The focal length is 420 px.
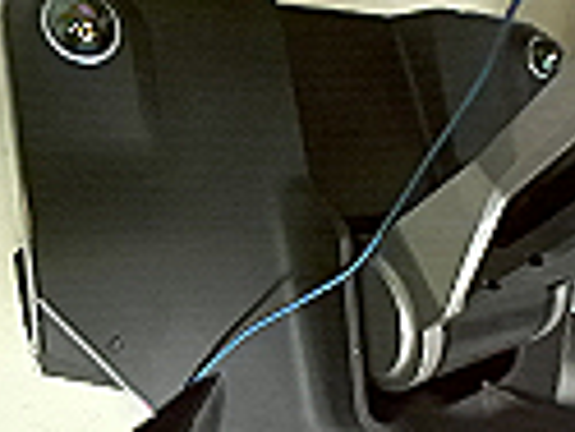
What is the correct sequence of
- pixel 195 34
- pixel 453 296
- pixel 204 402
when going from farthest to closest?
pixel 195 34 → pixel 453 296 → pixel 204 402

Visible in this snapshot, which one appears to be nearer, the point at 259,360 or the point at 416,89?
the point at 259,360

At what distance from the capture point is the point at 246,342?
326 millimetres

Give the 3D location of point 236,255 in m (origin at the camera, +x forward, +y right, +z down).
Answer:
(0.335, -0.041, 0.031)

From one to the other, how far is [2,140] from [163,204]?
357 millimetres

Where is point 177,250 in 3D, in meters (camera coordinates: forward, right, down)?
(0.323, -0.086, 0.027)

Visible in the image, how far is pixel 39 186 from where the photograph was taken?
297 millimetres

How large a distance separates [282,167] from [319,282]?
10.2 cm

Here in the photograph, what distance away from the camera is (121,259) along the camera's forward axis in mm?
311

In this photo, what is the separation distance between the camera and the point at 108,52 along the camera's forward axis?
31.7cm

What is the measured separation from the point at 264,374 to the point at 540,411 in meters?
0.256

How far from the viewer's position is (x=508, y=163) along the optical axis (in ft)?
0.778

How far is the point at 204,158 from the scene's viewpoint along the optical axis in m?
0.340

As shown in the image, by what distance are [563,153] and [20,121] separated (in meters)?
0.344

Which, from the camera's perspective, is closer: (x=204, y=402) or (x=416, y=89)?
(x=204, y=402)

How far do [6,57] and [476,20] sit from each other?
0.497m

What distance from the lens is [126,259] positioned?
31.1 centimetres

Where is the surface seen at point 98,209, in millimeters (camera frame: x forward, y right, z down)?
(310, -141, -5)

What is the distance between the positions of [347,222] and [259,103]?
5.67 inches

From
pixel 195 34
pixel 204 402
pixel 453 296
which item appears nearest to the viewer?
pixel 204 402

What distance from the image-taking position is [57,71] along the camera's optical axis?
12.11 inches

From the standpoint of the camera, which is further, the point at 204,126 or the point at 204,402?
the point at 204,126

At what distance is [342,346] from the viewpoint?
0.332 metres
